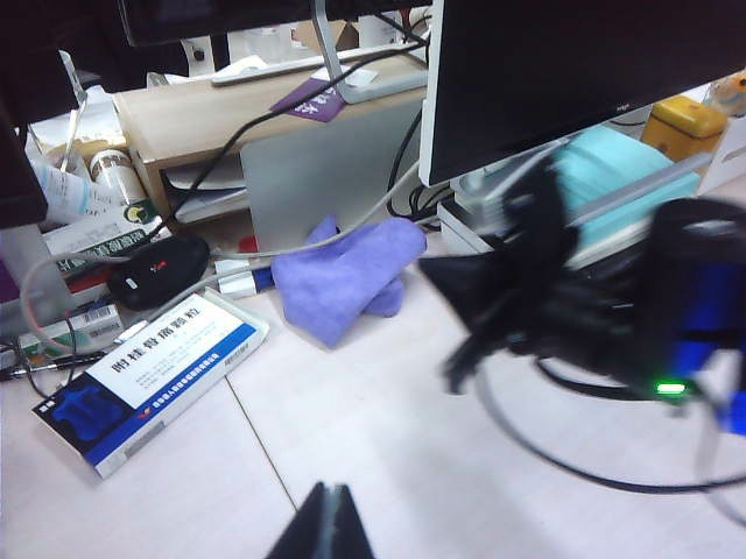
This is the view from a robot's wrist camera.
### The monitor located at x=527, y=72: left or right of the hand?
Right.

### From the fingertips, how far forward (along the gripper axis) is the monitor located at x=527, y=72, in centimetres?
42.8 centimetres.

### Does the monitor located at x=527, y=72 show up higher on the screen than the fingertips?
Yes.

